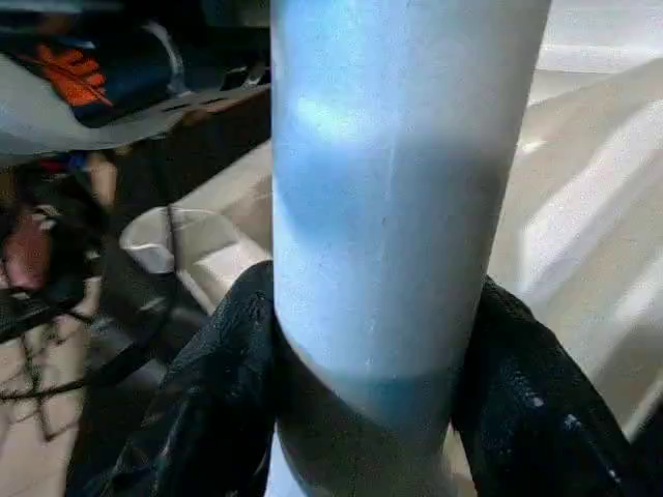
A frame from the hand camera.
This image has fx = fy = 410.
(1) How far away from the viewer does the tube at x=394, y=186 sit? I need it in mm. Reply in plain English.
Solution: 59 mm, roughly.
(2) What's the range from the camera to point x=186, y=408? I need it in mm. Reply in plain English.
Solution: Approximately 59 mm.
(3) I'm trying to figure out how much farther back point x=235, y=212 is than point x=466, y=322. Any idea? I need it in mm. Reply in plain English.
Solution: Roughly 277 mm.
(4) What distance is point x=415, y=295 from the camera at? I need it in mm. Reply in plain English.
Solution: Point x=415, y=295 sits about 66 mm away.
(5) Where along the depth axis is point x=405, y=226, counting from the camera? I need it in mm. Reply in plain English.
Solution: It's about 61 mm away.
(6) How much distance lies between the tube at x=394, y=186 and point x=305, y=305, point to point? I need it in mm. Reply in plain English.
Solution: roughly 26 mm
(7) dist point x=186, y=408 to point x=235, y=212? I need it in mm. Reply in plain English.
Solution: Close to 305 mm.
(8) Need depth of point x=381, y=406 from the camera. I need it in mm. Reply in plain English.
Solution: Point x=381, y=406 sits about 75 mm away.
